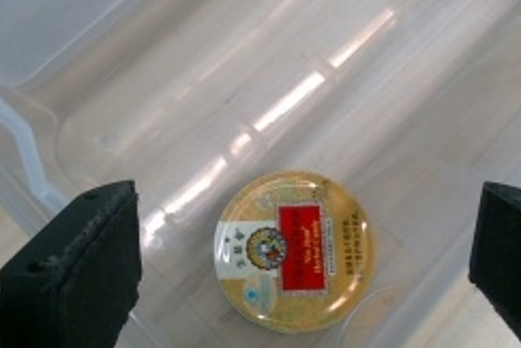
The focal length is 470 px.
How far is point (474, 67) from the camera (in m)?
0.25
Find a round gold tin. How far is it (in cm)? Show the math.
Position in the image: (292, 250)
Edges: (294, 172), (294, 331)
Apparent size = 331 − 172 = 159 px
True size ≈ 6.8 cm
Depth = focal length × true size ÷ apparent size = 470 × 6.8 ÷ 159 = 20.1 cm
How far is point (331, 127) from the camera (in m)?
0.24
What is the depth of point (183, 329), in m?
0.22
